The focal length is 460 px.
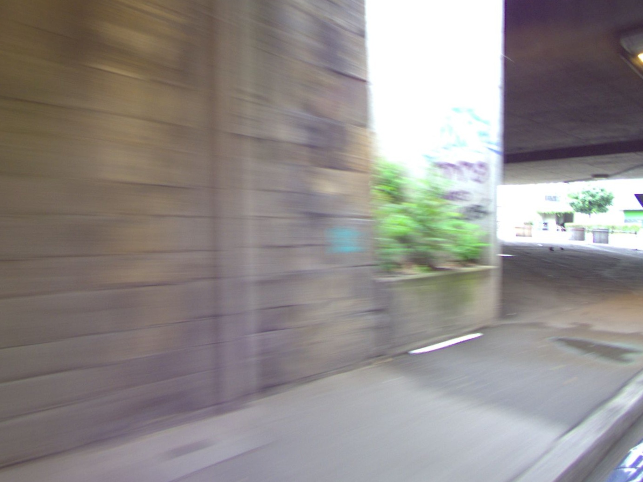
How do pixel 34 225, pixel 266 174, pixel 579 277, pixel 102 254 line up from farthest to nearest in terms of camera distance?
pixel 579 277, pixel 266 174, pixel 102 254, pixel 34 225

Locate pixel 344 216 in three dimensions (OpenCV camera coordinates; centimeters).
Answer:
(20, -23, 432)

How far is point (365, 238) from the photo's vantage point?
14.8 feet

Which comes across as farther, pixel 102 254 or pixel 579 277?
pixel 579 277

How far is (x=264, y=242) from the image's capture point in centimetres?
359

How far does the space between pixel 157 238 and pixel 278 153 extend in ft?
4.13

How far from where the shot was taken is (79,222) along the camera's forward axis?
2576 millimetres

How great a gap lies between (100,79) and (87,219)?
0.82 meters

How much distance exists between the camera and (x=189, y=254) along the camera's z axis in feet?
10.2

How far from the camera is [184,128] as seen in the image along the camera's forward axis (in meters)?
3.07

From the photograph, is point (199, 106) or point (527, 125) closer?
point (199, 106)

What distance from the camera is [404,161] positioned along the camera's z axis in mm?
7607

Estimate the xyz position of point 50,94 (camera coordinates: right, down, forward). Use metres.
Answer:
(-1.53, -0.79, 2.44)

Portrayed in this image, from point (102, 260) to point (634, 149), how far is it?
77.5ft

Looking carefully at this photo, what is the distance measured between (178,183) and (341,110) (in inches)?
71.8

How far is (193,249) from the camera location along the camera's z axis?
3.14 meters

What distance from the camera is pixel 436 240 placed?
6.16 metres

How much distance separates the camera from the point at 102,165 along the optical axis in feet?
8.78

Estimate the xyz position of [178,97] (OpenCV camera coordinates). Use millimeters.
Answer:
(-981, -947, 3059)

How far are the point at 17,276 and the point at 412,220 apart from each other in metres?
4.21

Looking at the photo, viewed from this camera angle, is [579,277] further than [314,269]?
Yes

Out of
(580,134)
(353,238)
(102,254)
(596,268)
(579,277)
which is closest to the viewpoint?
(102,254)

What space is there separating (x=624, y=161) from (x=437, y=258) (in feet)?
75.0
